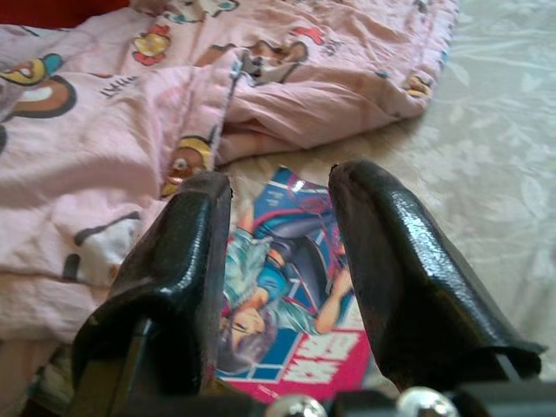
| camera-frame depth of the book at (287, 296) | 0.262 m |
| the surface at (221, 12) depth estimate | 0.664 m |
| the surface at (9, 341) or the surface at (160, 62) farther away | the surface at (160, 62) |
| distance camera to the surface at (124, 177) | 0.324 m |
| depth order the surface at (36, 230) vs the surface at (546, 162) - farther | the surface at (546, 162) |
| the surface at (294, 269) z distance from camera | 0.278 m |
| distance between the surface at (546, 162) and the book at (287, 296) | 0.303 m |
